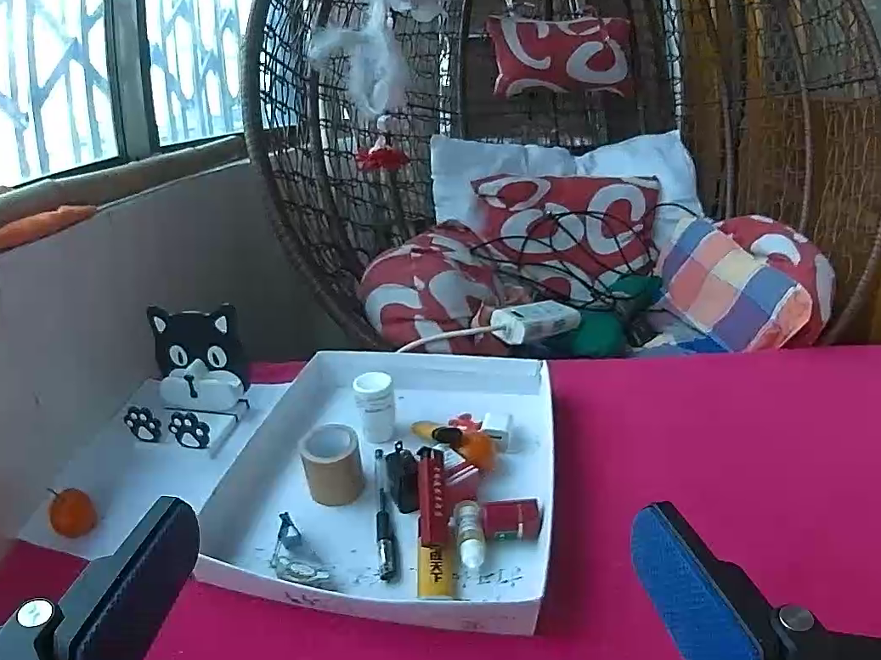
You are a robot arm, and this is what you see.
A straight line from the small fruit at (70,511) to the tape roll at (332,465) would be 243 millimetres long.
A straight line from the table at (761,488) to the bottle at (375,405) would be 358 millimetres long.
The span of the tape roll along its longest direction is 69 millimetres.
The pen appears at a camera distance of 387 millimetres.
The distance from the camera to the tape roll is 397 millimetres.
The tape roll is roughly 46 millimetres across.
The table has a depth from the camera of 374 millimetres.
